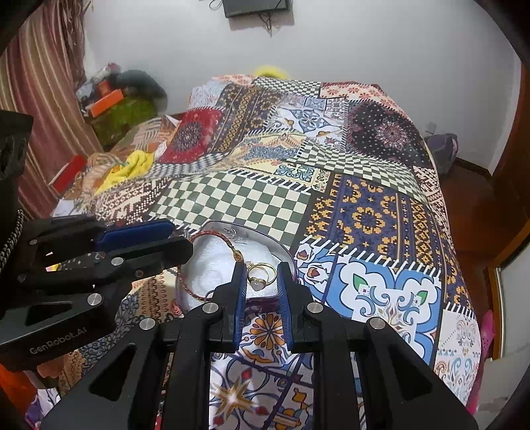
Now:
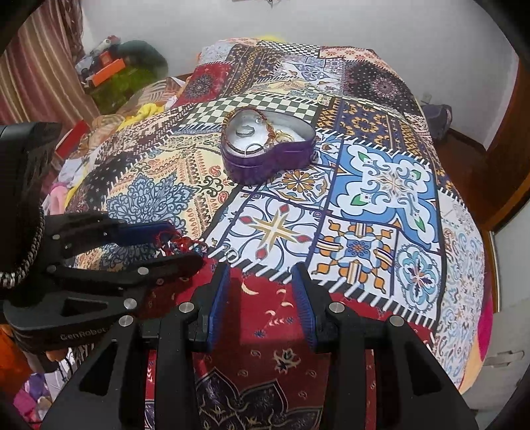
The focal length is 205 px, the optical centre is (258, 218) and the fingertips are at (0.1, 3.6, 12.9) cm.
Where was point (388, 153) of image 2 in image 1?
[392, 270]
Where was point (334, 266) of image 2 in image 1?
out of view
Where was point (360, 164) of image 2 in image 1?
[352, 296]
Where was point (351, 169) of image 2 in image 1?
[340, 307]
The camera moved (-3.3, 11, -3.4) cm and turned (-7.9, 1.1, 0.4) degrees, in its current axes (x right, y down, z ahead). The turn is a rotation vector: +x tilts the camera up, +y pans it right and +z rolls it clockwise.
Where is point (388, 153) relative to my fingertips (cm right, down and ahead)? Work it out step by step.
Match in image 1: (392, 270)
Lens distortion: too large to triangulate
Depth by eye ~ 21.3 cm
Right of the camera ~ 16.5 cm
Down from the camera ~ -8.3 cm
Offset = (right, down, depth) - fingertips = (16.5, -8.3, 21.3) - (0.1, 3.6, 12.9) = (16.4, -11.9, 8.4) cm
Between the fingers? no
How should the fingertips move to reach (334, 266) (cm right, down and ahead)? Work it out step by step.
Match in image 1: out of view, so can't triangulate
Depth by eye ~ 12.7 cm
Right of the camera ~ 5.0 cm
Down from the camera ~ 3.1 cm
Offset = (right, down, depth) - fingertips = (5.0, 3.1, 12.7) - (0.1, 3.6, 12.9) = (4.9, -0.5, -0.2) cm
Between the fingers? maybe
